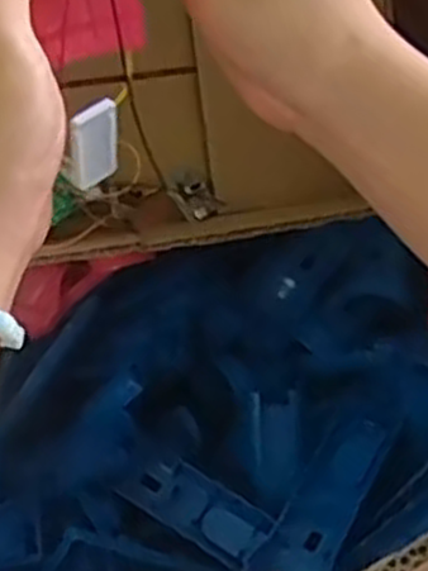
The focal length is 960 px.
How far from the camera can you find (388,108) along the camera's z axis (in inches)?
12.53

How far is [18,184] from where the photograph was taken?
28.3cm

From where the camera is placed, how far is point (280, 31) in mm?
310

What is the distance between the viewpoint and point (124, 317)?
2.441ft

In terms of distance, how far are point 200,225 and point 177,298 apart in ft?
0.44

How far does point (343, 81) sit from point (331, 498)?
0.39 meters

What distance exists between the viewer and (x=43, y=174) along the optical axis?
11.31 inches

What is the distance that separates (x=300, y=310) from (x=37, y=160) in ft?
1.57

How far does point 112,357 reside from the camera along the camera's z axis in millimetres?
738

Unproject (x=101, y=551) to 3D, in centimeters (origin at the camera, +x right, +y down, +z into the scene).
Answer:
(-6.9, 16.0, 59.4)

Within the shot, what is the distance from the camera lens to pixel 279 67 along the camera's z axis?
0.32 m

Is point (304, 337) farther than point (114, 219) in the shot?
Yes

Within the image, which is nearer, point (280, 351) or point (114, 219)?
point (114, 219)

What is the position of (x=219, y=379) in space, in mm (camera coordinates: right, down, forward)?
(3, 71, 748)

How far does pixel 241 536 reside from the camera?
646mm

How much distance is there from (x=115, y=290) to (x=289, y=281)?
13.5 cm

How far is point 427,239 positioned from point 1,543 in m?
0.38

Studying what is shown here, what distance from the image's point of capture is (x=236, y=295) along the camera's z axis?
760 millimetres

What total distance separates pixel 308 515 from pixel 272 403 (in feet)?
0.29

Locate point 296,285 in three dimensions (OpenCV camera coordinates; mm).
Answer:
(63, -1, 756)
